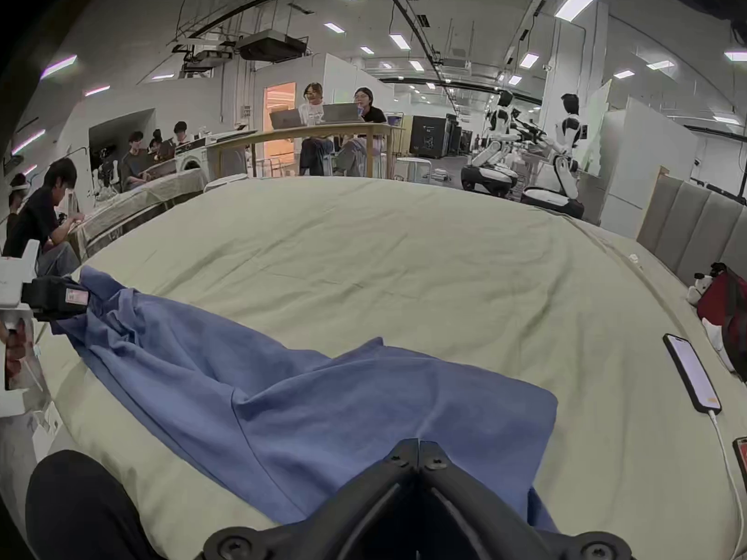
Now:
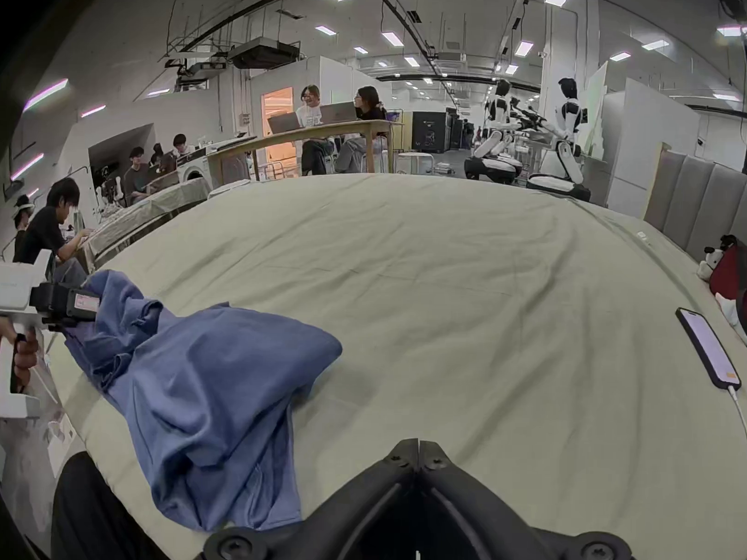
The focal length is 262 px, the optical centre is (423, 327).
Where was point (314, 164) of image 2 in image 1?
[312, 163]
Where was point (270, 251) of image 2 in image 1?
[271, 257]
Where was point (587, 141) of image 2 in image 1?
[584, 157]
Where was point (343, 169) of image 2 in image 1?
[343, 171]
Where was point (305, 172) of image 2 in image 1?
[302, 170]
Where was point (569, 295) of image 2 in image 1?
[564, 320]
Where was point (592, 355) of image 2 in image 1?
[584, 380]
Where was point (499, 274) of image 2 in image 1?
[499, 296]
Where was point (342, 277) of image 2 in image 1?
[347, 290]
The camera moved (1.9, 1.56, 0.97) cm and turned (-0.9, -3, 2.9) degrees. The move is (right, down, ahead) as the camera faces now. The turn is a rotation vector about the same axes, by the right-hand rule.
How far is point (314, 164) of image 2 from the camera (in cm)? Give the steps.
Match in image 1: (312, 163)
Lens distortion: too large to triangulate
Depth by eye ≈ 218.5 cm
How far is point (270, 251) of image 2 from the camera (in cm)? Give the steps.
Match in image 1: (271, 257)
Lens distortion: too large to triangulate
Depth by eye ≈ 36.6 cm
